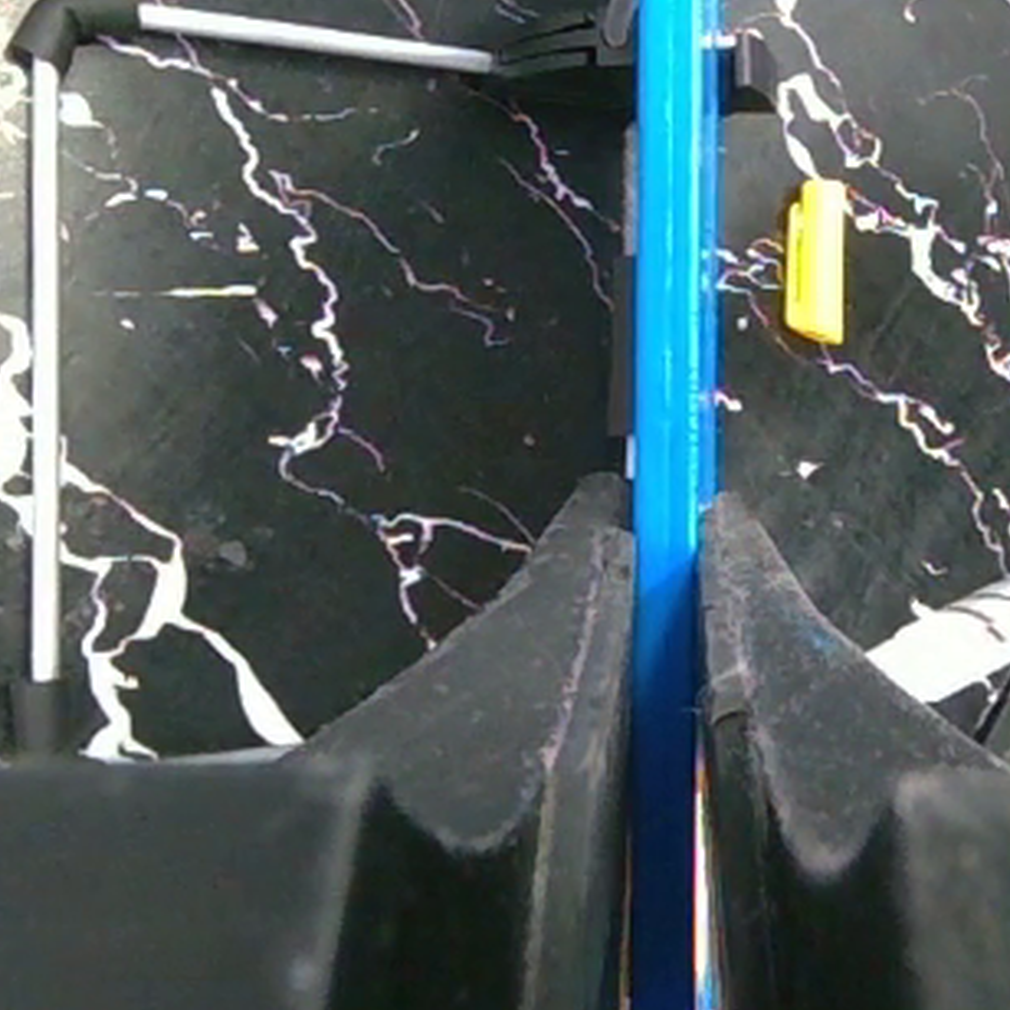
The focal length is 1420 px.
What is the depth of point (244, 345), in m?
0.295
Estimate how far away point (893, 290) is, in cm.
39.4
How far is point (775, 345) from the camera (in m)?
0.371
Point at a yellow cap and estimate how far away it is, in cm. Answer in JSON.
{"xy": [811, 316], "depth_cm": 36.8}
